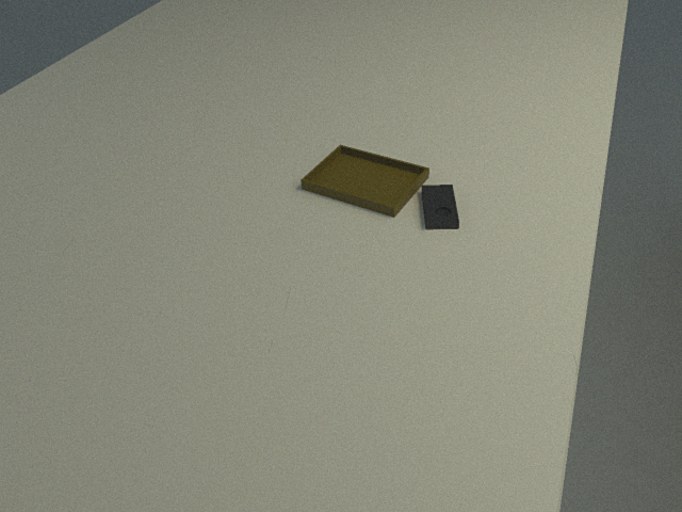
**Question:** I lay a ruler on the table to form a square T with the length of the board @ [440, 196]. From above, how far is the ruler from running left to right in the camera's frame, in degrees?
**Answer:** 4°

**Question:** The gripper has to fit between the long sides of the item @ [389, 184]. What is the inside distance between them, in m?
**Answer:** 0.076 m

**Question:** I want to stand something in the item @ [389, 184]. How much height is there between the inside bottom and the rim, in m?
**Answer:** 0.009 m

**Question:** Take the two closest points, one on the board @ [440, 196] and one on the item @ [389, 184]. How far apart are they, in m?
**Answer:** 0.005 m

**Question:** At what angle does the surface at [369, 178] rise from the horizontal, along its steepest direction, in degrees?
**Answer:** 0°

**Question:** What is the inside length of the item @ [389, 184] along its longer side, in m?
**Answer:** 0.107 m

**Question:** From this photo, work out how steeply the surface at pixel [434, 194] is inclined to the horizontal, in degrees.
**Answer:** 0°

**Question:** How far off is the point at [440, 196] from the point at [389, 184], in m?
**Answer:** 0.062 m

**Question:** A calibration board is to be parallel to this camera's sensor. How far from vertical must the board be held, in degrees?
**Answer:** 40°

